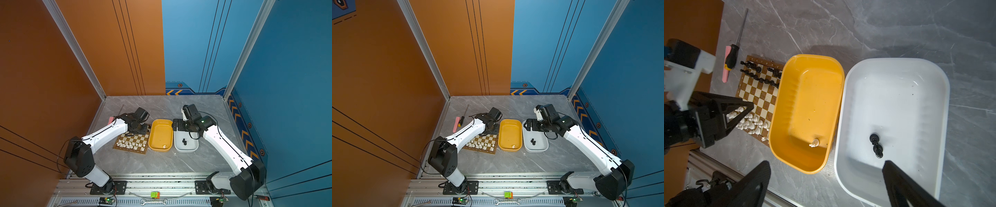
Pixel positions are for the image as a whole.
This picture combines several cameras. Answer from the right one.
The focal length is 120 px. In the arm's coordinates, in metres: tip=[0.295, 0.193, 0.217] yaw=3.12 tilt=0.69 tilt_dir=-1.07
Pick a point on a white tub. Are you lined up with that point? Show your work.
White tub: at (897, 80)
Going straight down, the gripper lands at: (856, 131)
Gap right in the image ~ 0.092 m
Gap up in the image ~ 0.107 m
Image right, in the arm's axes = (cos(yaw), sin(yaw)) = (cos(3.12), sin(3.12)) = (-1.000, 0.022)
Image up, in the arm's axes = (-sin(yaw), cos(yaw)) = (-0.022, -1.000)
Move = gap right * image right + gap up * image up = 0.092 * (-1.000, 0.022) + 0.107 * (-0.022, -1.000) = (-0.094, -0.105) m
New position = tip + move = (0.295, 0.193) + (-0.094, -0.105) = (0.201, 0.088) m
Distance to move = sqrt((-0.094)**2 + (-0.105)**2) = 0.141 m
Lined up (within 0.02 m)? 0.141 >= 0.02, so no
